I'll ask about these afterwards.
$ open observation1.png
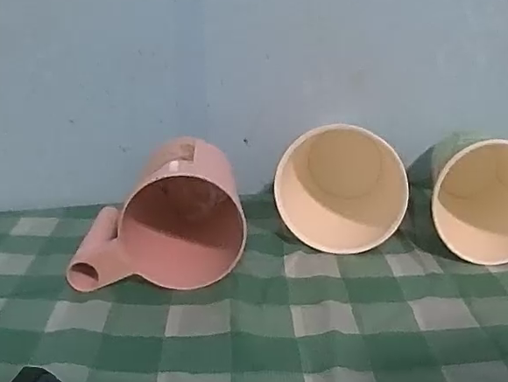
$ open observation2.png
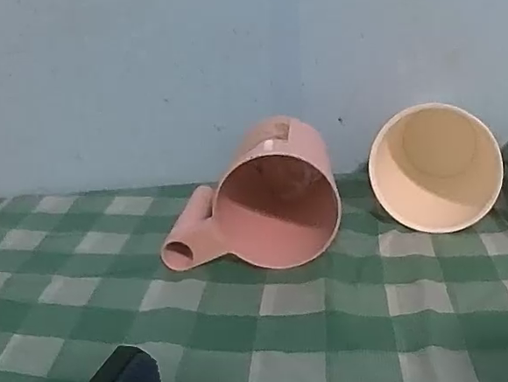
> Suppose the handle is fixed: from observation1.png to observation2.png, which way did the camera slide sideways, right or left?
Left
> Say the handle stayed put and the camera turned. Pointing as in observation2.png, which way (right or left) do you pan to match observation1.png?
Right
